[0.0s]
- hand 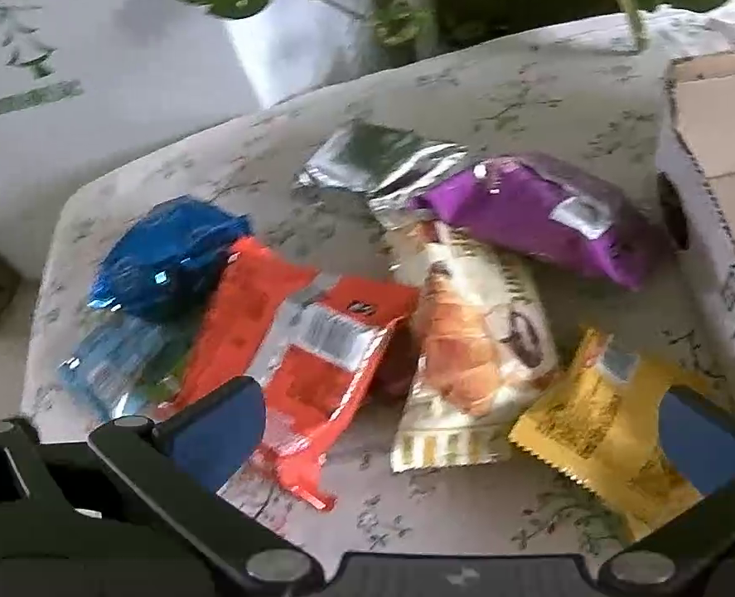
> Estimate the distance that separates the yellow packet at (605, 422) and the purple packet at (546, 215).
91 mm
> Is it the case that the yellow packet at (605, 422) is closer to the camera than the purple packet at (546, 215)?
Yes
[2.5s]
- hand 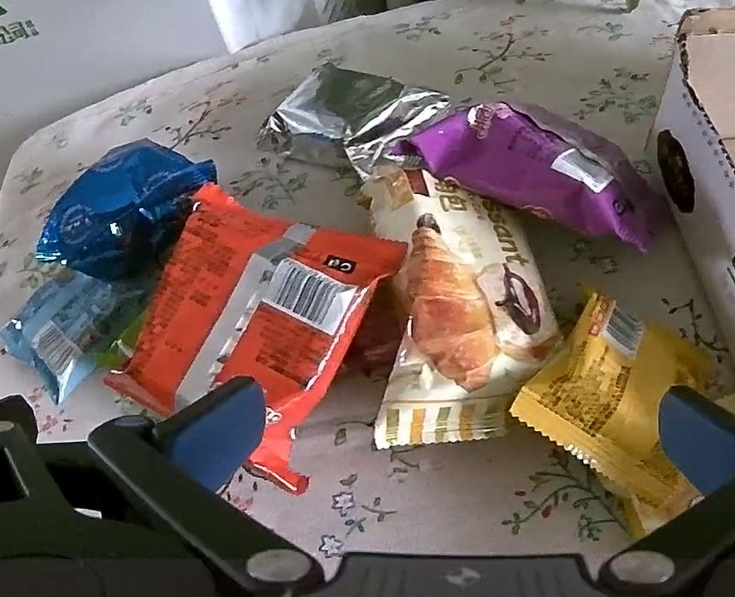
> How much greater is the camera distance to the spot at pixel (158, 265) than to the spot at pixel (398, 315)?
64 mm
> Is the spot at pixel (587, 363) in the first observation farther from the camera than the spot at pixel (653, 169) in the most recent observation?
No
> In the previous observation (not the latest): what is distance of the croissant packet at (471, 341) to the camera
239 mm
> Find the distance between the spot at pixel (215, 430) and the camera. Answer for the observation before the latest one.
111 mm
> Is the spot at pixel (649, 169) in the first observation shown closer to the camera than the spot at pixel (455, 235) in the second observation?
No
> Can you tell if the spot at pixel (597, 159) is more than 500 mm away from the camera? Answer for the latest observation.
No
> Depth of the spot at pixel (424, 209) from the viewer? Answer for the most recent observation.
237 mm
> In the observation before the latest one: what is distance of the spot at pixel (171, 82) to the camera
419 mm
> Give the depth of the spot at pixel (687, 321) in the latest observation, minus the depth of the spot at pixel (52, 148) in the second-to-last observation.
-273 mm
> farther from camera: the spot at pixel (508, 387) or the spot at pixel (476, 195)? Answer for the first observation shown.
The spot at pixel (476, 195)
